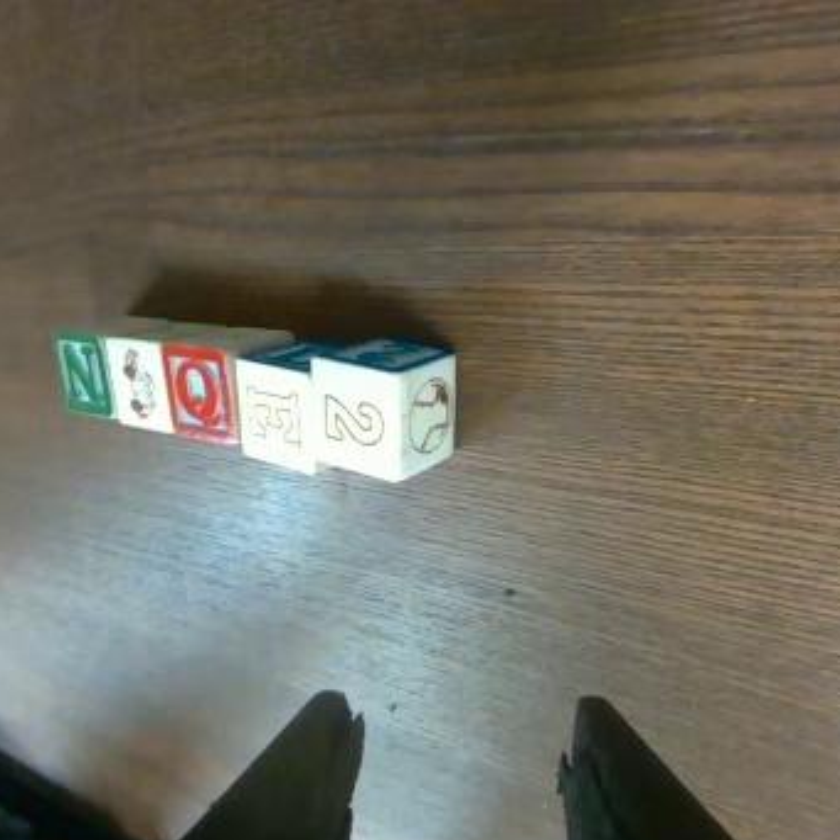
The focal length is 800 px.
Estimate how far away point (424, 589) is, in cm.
26.0
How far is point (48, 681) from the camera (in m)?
0.434
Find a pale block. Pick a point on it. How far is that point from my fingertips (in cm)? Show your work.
Where the fingertips would meet: pixel (454, 734), depth: about 9.5 cm
Pale block: pixel (383, 380), depth: about 20.6 cm
Ahead = object depth - fingertip depth = 20.6 - 9.5 = 11.1 cm
Right of the fingertips: about -1.9 cm
Down from the fingertips: about -5.0 cm
Total distance = sqrt(ahead^2 + right^2 + down^2) = sqrt(11.1^2 + (-1.9)^2 + (-5.0)^2) = 12.3 cm
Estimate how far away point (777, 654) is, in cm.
20.0
